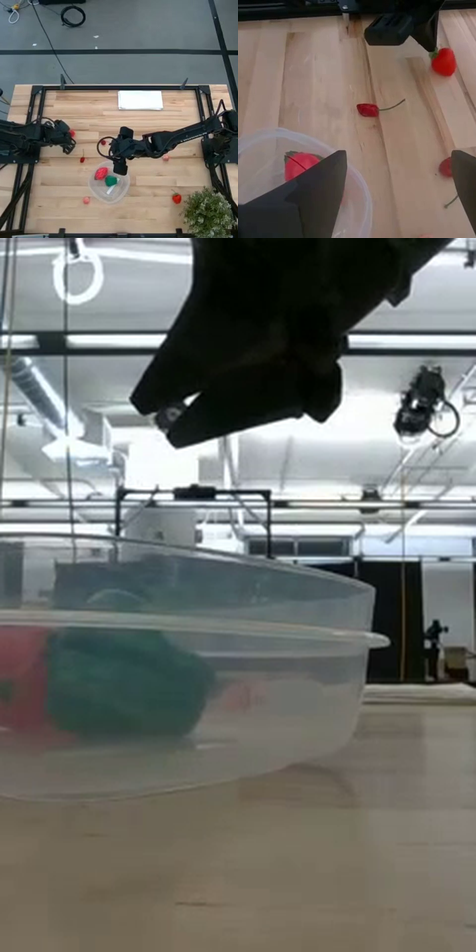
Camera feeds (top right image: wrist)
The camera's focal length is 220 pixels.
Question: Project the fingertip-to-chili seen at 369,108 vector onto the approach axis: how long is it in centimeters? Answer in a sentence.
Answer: That'd be 18.7 cm.

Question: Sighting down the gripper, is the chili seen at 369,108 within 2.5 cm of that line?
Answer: nope

